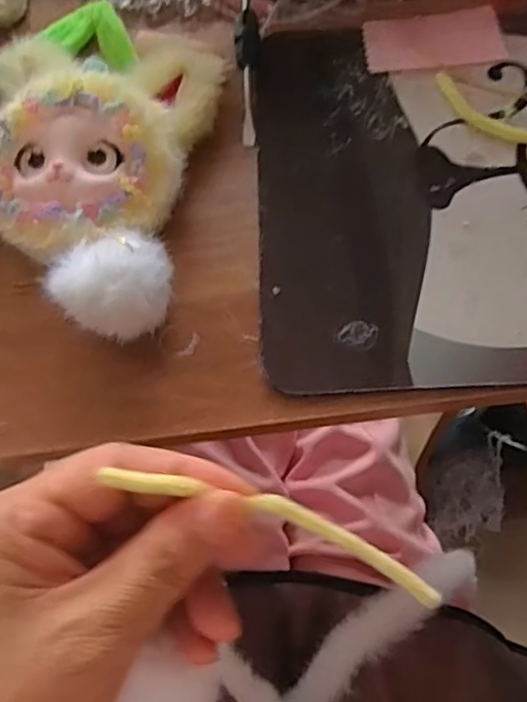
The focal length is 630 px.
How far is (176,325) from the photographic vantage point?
11.10 inches

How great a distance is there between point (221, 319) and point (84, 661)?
0.15 metres

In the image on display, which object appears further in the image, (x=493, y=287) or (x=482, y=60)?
(x=482, y=60)

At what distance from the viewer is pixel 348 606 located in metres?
0.38

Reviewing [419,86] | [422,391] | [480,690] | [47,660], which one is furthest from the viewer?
[480,690]

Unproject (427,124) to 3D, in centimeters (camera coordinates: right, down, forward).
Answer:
(8.2, -11.4, 31.6)

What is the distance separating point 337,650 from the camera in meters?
0.36

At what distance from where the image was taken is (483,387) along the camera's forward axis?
0.848 ft

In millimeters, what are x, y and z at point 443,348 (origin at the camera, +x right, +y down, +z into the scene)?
(76, -1, 266)

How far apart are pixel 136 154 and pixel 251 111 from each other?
77 mm

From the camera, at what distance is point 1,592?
17.1 centimetres

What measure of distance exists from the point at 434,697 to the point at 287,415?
0.683 ft

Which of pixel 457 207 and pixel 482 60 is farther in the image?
pixel 482 60

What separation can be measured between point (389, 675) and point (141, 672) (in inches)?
8.28

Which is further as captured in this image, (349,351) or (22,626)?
(349,351)

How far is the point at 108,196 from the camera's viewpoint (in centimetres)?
27.8

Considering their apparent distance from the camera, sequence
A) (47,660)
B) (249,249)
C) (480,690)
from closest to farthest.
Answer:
(47,660), (249,249), (480,690)

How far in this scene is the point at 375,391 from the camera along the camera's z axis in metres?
0.26

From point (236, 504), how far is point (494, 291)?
0.16 metres

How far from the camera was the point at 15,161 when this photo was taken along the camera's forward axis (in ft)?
0.95

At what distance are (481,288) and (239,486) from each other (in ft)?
0.49

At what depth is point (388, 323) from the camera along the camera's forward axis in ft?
0.89

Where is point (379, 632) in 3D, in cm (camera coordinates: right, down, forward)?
(6.5, 15.9, 35.6)
